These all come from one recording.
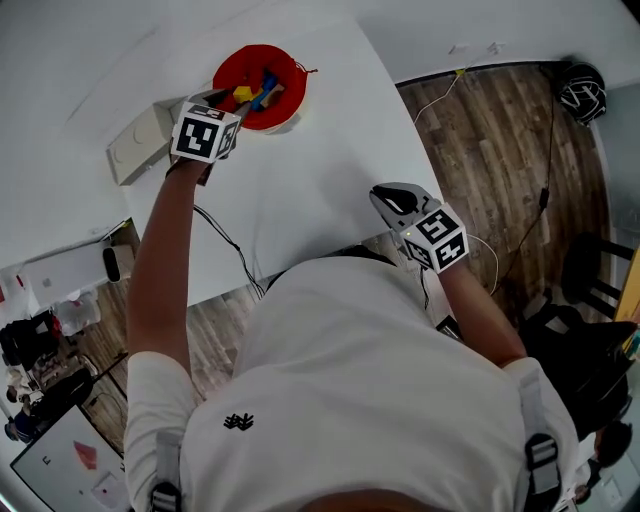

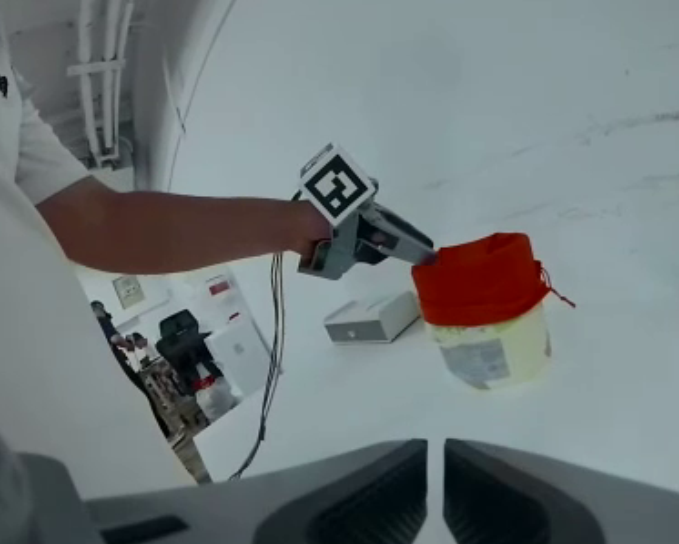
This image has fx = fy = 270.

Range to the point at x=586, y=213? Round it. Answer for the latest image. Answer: Its depth is about 34cm.
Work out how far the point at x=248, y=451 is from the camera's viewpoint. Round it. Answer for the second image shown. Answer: Its depth is about 45cm.
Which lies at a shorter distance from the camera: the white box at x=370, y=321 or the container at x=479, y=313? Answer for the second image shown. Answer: I'd say the container.
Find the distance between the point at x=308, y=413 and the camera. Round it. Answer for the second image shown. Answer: The camera is 49cm from the point at x=308, y=413.
